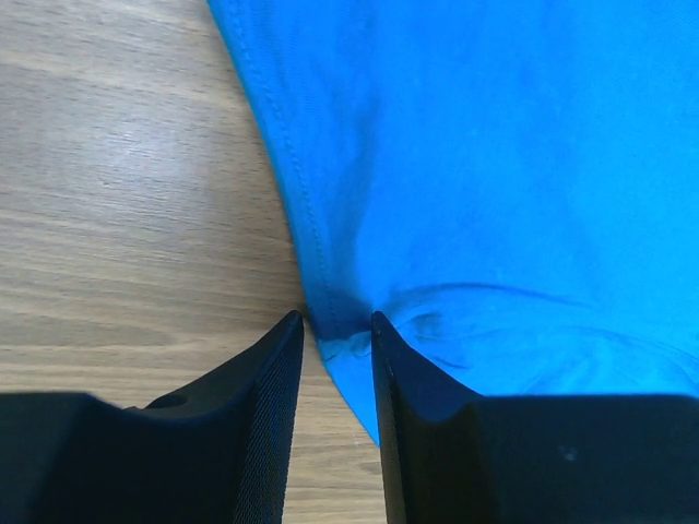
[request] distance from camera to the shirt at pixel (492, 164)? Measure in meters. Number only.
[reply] 0.131
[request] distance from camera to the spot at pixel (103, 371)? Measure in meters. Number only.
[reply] 0.150
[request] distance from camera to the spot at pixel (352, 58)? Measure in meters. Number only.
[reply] 0.109
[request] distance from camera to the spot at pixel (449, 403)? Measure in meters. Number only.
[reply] 0.072
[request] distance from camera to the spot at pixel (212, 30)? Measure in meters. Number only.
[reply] 0.104
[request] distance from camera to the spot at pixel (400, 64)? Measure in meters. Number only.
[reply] 0.112
